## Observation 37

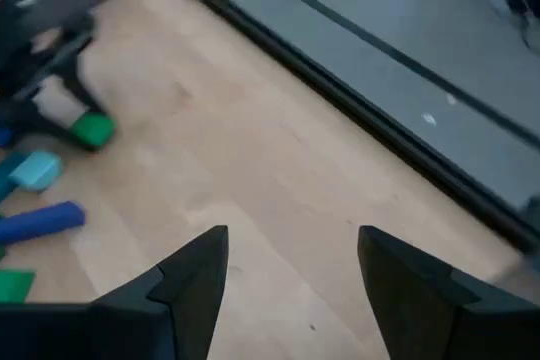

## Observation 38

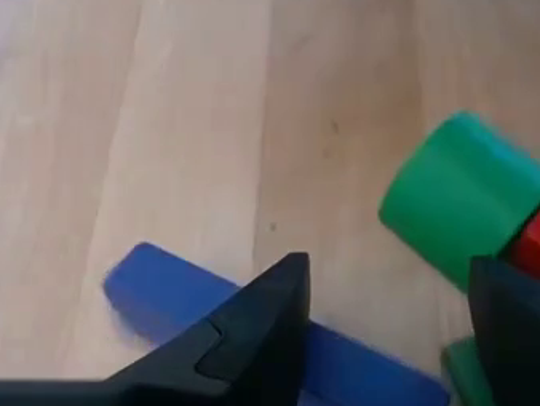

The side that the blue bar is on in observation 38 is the right.
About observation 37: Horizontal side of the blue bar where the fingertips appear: right
